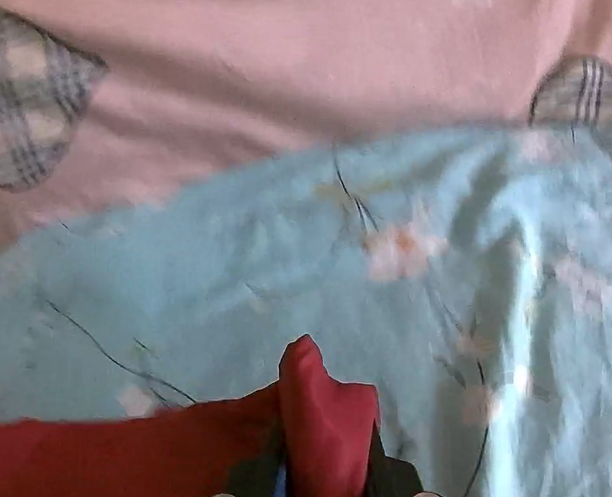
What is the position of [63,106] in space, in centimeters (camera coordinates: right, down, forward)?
(-22.6, -14.5, 31.3)

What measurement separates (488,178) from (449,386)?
17.6 cm

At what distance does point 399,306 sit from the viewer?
257 mm

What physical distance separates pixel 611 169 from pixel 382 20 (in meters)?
0.237

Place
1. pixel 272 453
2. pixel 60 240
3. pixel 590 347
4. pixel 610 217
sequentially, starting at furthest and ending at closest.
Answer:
pixel 60 240 → pixel 610 217 → pixel 590 347 → pixel 272 453

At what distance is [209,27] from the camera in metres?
0.293

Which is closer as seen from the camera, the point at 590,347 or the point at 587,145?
the point at 590,347

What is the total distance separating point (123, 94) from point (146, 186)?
10.3 cm

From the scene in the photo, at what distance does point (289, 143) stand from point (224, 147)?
0.199 feet

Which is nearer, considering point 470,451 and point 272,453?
point 272,453

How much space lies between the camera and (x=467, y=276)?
25.7 cm

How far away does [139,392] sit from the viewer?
0.278 metres

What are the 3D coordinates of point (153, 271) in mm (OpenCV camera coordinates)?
(-133, 17, 330)

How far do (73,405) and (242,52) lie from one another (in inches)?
12.80

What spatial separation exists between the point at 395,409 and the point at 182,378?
160 millimetres

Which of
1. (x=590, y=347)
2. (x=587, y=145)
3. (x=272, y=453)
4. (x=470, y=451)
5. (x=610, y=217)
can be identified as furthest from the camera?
(x=587, y=145)

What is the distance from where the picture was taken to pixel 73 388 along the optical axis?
290mm

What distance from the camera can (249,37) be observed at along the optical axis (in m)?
0.300

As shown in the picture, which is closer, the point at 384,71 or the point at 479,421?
the point at 479,421

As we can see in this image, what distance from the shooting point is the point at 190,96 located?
0.326 metres

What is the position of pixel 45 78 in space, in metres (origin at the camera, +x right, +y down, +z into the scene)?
(-0.240, -0.172, 0.294)

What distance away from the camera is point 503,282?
9.51 inches

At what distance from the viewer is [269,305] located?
0.951ft
